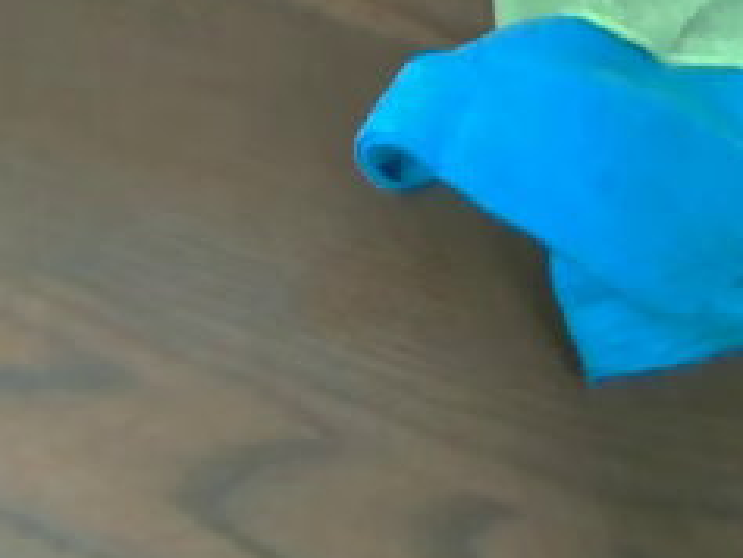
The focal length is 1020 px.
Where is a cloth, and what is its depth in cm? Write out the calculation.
Pixel: (691, 180)
Opposite edges: (641, 50), (657, 369)
Apparent size = sqrt((657 - 641)^2 + (369 - 50)^2) = 319 px
Real size: about 13.7 cm
Distance from the camera = focal length * real size / apparent size = 1020 * 13.7 / 319 = 43.8 cm
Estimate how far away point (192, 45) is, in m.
0.446
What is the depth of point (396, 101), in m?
0.371
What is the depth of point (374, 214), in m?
0.433
